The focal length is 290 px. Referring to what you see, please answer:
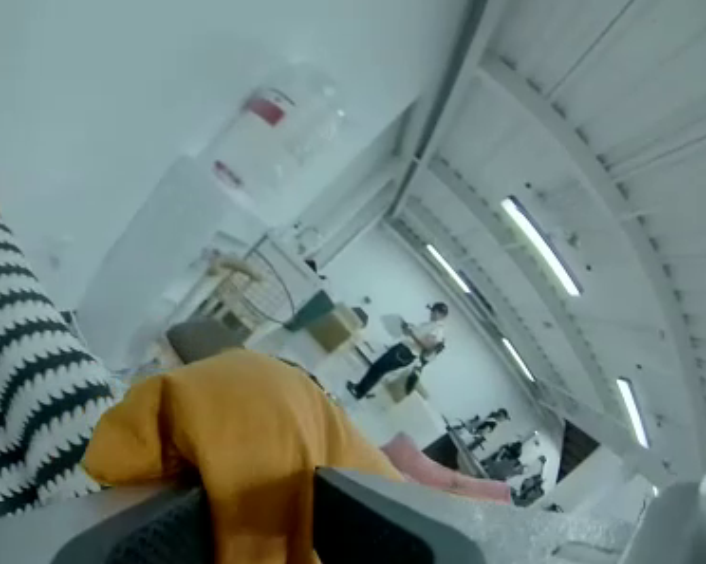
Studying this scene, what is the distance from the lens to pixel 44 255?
0.55 m

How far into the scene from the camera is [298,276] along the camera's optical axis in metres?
1.98

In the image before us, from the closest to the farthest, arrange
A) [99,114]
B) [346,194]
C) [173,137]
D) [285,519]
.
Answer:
[285,519], [99,114], [173,137], [346,194]

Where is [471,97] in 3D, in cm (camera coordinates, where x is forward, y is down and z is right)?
(265.5, -175.9, 120.3)

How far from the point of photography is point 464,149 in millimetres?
3442

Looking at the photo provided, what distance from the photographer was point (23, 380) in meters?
0.20

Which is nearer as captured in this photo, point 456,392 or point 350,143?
point 350,143

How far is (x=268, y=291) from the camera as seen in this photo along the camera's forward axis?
1981 mm

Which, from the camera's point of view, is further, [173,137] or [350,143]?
[350,143]

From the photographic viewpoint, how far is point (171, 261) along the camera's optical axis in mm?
802

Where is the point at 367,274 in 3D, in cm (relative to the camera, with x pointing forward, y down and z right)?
(639.5, -16.5, 31.0)

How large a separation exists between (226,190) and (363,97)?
3.880ft

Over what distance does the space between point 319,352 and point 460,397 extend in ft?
12.62

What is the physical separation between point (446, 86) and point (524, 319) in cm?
447.6

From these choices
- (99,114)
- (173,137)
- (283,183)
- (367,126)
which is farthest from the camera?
(367,126)

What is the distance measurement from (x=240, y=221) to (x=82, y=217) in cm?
50.3

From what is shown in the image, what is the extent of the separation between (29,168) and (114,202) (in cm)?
31.7

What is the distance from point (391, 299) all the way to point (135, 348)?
5.76 metres

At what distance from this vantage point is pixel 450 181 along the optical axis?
13.238ft

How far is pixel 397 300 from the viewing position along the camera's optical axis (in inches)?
249.72

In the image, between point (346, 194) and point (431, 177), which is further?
point (431, 177)

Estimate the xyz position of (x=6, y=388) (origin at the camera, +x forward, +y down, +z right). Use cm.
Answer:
(19.1, 13.1, -45.8)

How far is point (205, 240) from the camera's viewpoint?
0.81m
